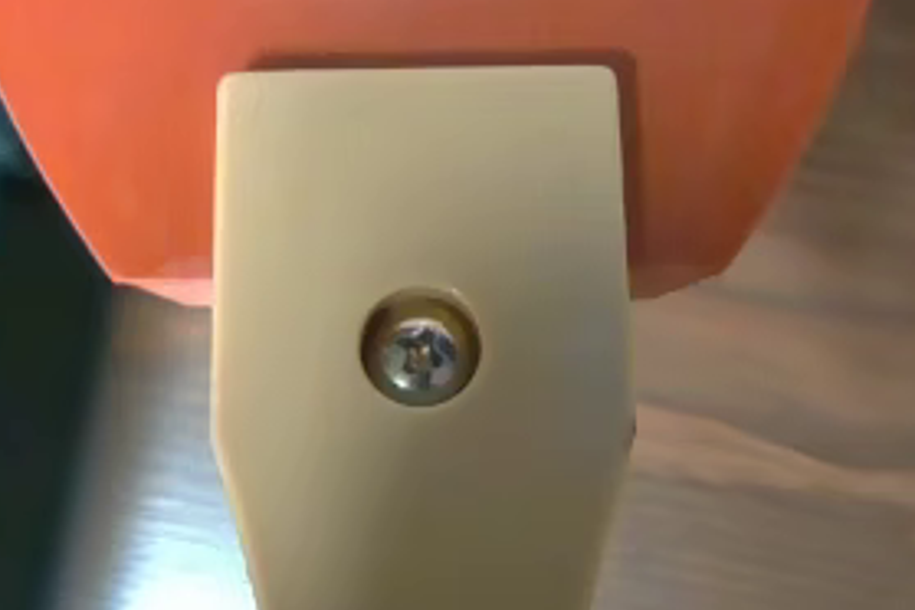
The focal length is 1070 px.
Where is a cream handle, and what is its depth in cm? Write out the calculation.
Position in the image: (421, 182)
Endpoints: (241, 528), (605, 528)
Apparent size = 605 - 241 = 364 px
True size ≈ 2.6 cm
Distance from the camera = focal length · true size / apparent size = 1070 · 2.6 / 364 = 7.6 cm
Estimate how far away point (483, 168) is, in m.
0.077
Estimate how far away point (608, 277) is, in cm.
7.5
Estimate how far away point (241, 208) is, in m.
0.077
